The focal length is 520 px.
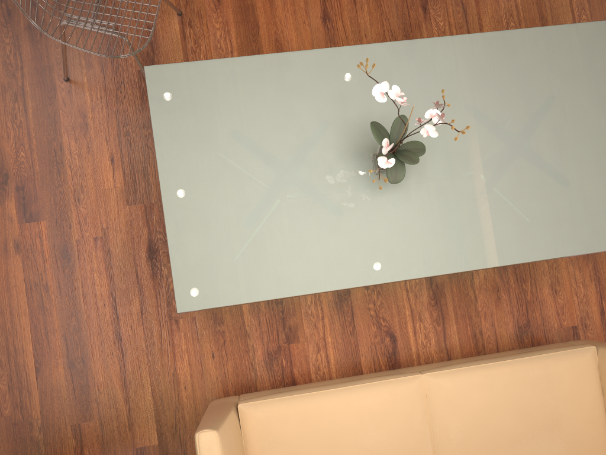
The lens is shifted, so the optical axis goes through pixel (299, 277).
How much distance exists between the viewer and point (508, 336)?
2.59 m

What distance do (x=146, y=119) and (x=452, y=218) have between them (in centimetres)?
151

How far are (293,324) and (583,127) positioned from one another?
1.49 meters

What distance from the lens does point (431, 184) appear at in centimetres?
202

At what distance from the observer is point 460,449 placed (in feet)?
6.94

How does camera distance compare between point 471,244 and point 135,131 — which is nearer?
point 471,244

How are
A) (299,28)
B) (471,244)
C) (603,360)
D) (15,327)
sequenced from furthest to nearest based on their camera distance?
1. (299,28)
2. (15,327)
3. (603,360)
4. (471,244)

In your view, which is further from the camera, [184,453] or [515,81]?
[184,453]

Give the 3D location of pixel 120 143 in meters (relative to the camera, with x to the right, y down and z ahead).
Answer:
(-0.85, -0.64, 2.49)

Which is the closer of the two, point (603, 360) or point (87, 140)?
point (603, 360)

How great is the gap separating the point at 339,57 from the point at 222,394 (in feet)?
5.10

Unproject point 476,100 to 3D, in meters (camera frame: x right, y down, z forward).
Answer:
(0.70, -0.70, 2.06)

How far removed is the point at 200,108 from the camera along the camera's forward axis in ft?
6.44

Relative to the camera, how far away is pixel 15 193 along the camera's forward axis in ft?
7.97

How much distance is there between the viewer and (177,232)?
6.32ft

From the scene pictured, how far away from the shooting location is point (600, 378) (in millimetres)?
2204

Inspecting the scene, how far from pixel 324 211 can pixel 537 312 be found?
4.38 ft

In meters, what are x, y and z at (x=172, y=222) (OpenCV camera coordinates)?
(-0.47, -0.21, 1.93)

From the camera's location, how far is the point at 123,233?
2460 millimetres

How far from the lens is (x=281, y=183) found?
6.47ft

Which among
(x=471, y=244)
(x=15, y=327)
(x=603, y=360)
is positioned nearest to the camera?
(x=471, y=244)

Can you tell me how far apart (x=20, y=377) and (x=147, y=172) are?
1103mm

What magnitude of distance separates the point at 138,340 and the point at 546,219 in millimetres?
1838
